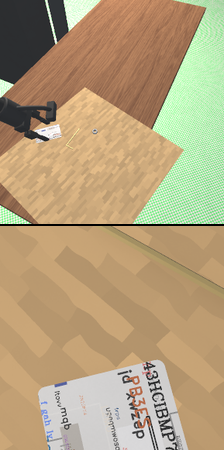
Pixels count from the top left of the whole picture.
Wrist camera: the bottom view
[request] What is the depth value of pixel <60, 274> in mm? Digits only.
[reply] 121
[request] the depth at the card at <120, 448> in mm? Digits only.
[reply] 109
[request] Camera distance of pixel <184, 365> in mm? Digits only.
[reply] 112
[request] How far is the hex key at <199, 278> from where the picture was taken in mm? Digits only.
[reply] 113
